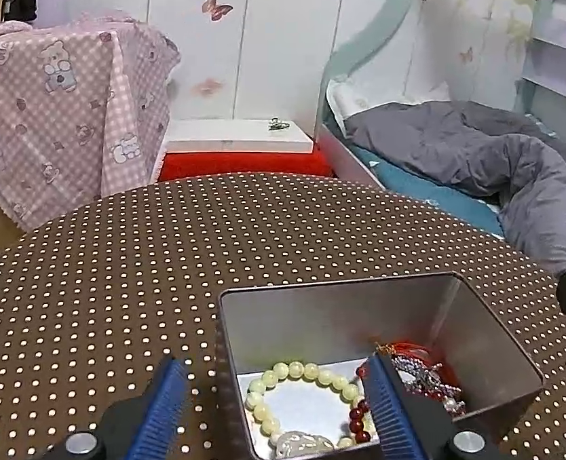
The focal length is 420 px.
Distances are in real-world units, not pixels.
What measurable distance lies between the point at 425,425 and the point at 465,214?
1.168 m

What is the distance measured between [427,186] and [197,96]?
997 mm

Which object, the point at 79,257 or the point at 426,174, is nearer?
the point at 79,257

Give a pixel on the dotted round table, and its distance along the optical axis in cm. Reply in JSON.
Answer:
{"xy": [83, 313], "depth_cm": 25.8}

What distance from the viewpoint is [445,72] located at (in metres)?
1.830

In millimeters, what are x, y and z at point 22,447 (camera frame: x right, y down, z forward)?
(-134, 110, 164)

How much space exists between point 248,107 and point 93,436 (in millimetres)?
1778

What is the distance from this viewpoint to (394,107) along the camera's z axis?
62.96 inches

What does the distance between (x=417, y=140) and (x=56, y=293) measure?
1.332 meters

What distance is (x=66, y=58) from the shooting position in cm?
84.9

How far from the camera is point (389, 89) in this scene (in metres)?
1.821

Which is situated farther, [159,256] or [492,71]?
[492,71]

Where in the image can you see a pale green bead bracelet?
(307,374)

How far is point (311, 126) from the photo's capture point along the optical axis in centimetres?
185.9

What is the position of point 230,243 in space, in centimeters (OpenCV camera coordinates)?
(-4.4, 1.1, 35.2)

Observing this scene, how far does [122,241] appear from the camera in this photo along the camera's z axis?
0.335 m

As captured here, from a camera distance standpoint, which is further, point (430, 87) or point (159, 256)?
point (430, 87)

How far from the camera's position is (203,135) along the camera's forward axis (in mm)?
1543

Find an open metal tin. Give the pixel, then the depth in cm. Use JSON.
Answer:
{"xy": [497, 374], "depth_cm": 19.2}

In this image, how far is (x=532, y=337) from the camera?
28.8 centimetres
